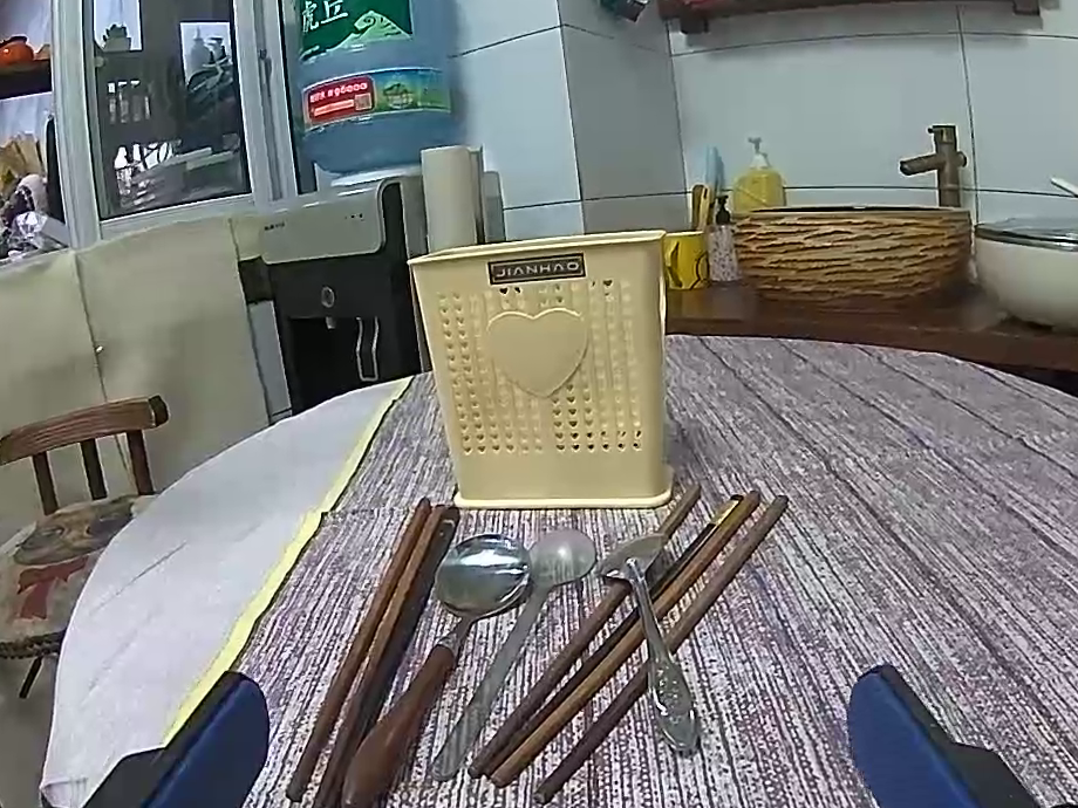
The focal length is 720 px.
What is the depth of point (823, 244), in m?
0.880
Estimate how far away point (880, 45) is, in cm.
105.7
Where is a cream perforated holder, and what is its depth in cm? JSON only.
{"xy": [543, 333], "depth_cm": 38.9}
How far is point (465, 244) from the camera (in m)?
1.002
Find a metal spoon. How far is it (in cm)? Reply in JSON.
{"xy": [563, 554], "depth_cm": 36.3}
